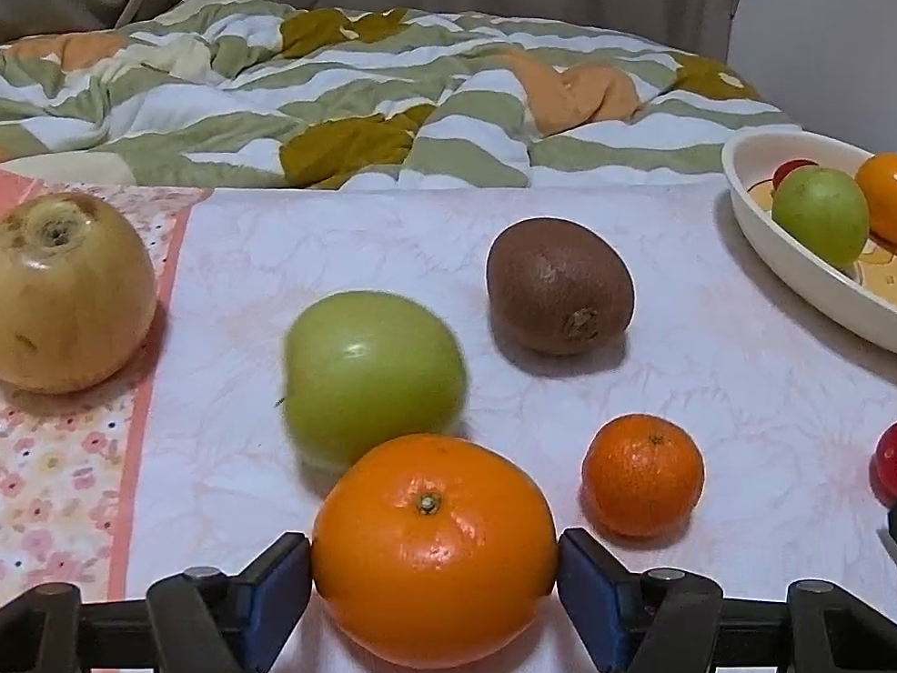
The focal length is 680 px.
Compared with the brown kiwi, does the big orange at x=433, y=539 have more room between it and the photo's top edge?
yes
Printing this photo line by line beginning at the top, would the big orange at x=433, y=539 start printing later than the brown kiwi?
yes
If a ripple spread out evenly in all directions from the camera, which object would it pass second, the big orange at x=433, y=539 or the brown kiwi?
the brown kiwi
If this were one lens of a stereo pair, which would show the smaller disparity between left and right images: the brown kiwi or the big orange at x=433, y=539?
the brown kiwi
